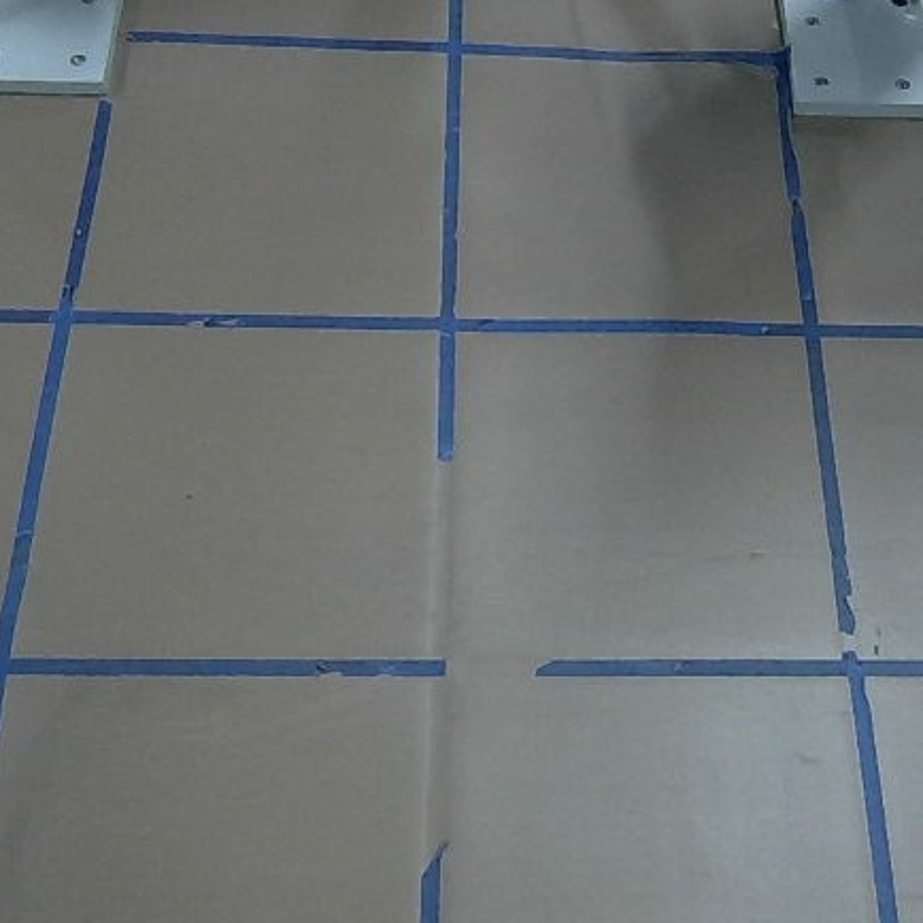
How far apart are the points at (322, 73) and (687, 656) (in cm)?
51.1
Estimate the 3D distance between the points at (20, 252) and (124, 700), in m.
0.33
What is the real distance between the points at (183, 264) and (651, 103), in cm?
35.4
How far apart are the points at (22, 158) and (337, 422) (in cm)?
30.9
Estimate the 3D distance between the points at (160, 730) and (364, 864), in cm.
13.9
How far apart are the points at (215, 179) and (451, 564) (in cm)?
34.2
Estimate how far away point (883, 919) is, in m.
0.80
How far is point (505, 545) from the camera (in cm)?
89.6
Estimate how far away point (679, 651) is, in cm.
86.2
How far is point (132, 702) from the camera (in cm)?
83.4
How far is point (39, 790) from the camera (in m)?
0.80
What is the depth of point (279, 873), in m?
0.79
